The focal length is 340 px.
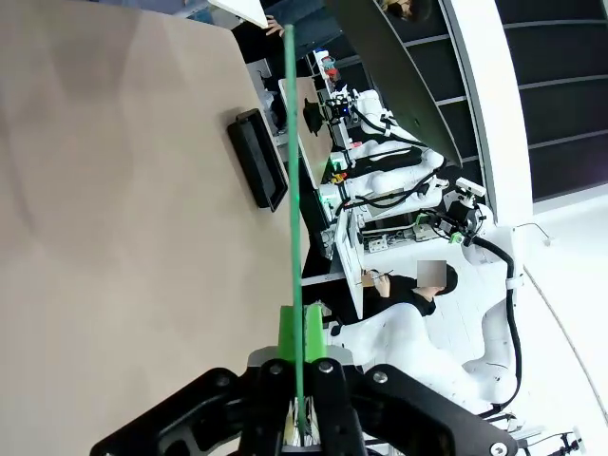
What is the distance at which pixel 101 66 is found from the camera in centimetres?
29.7

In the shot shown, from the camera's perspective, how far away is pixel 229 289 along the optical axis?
1.551 feet

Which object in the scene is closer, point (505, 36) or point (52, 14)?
point (52, 14)

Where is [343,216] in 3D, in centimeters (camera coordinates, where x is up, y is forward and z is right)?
(11.5, 232.6, 27.0)

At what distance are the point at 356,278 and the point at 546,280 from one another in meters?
2.274

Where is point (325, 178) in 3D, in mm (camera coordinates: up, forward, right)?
(362, 2244, 142)

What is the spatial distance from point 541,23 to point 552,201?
233.6 cm

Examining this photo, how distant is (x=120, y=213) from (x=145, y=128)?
0.400 ft

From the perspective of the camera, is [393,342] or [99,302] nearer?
[99,302]

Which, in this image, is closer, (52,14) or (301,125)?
(52,14)

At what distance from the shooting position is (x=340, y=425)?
3.13 inches

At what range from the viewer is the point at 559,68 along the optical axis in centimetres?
306.5

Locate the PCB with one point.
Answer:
(294, 190)

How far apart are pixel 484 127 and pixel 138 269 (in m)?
4.276

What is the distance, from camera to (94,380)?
22.2cm

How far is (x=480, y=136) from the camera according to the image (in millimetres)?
3765

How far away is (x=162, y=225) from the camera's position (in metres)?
0.364

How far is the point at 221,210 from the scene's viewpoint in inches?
19.94
